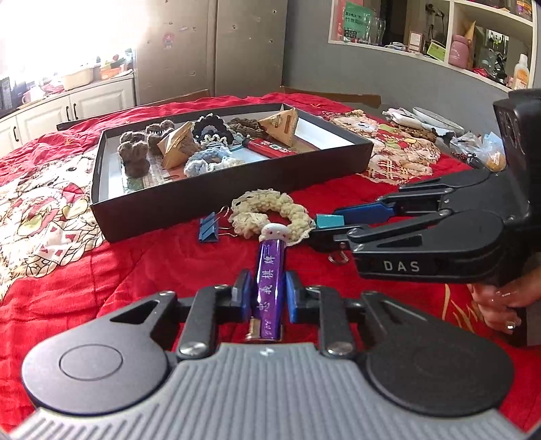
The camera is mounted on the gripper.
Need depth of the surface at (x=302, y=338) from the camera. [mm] 134 mm
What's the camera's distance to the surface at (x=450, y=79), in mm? 686 mm
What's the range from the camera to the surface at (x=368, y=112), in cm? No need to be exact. 72 cm
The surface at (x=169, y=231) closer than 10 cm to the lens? No
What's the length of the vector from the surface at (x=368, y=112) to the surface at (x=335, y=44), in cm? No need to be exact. 73 cm
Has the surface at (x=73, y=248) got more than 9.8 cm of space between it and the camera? Yes
